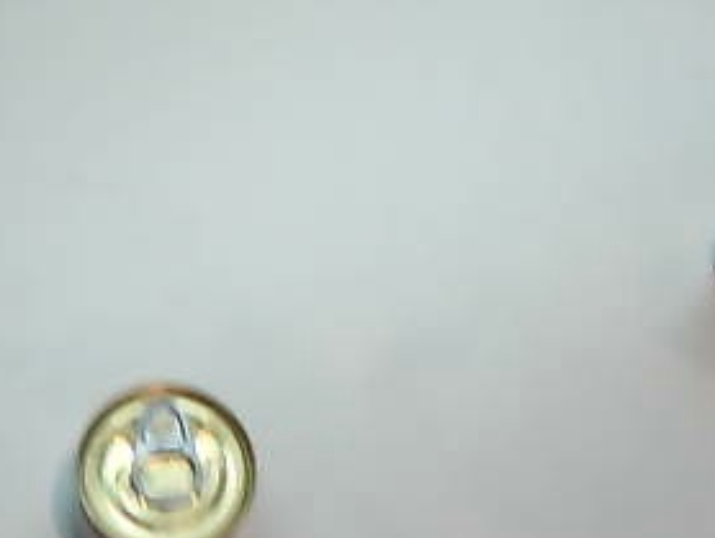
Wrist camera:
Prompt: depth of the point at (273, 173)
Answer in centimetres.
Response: About 46.5 cm

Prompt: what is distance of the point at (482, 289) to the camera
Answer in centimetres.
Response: About 45.7 cm

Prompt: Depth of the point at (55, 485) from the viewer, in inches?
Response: About 14.9 in

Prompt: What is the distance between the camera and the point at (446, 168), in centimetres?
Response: About 48.5 cm

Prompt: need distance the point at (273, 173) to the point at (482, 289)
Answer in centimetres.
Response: About 9.3 cm

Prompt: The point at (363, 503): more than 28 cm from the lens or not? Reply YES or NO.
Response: YES

